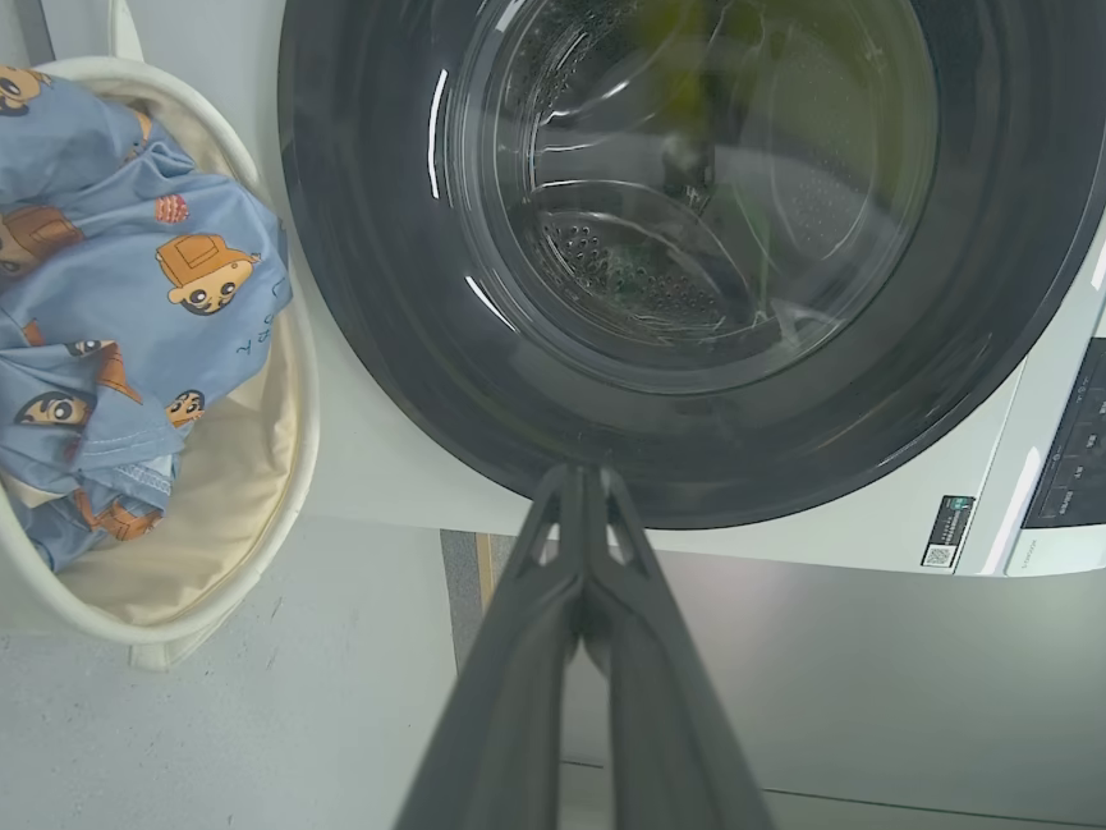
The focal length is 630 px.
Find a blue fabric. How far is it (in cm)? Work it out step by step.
Location: (123, 287)
Edge pixels: (69, 82), (169, 494)
Apparent span = √((169 − 69)² + (494 − 82)²) = 424 px
Real span ≈ 20.8 cm
Distance from the camera = focal length × real span / apparent span = 630 × 20.8 / 424 = 30.9 cm
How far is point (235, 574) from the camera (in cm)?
39.3
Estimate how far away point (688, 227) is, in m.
0.443
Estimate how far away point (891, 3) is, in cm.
35.0
